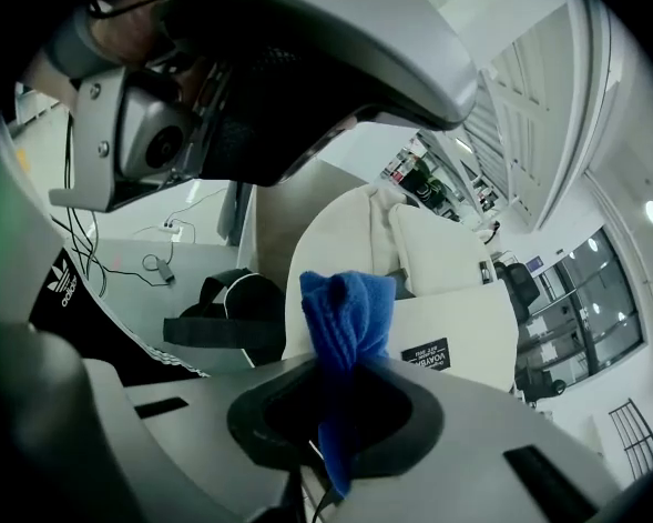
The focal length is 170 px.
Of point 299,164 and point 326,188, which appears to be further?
point 326,188

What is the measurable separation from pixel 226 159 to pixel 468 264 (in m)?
0.251

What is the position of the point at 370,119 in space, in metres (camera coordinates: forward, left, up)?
(0.066, -0.020, 0.070)

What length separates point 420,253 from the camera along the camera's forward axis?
0.155 metres

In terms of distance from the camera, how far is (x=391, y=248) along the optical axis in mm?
158

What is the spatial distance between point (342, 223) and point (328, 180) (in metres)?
0.326

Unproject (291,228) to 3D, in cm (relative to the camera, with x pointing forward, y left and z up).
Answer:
(25.8, 5.6, 5.2)

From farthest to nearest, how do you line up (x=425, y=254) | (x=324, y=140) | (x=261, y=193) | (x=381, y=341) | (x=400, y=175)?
(x=400, y=175) → (x=261, y=193) → (x=425, y=254) → (x=381, y=341) → (x=324, y=140)

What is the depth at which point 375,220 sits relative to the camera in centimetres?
16.9

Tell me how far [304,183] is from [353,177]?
262 millimetres

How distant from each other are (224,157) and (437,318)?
0.182 m

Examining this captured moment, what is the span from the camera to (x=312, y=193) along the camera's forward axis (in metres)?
0.347

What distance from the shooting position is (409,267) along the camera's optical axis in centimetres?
14.6

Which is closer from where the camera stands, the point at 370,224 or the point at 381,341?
the point at 381,341

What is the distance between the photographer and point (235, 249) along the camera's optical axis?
103.7 cm

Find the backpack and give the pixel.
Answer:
[448,279]

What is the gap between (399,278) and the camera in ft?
0.461

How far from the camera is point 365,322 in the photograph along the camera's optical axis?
91 mm
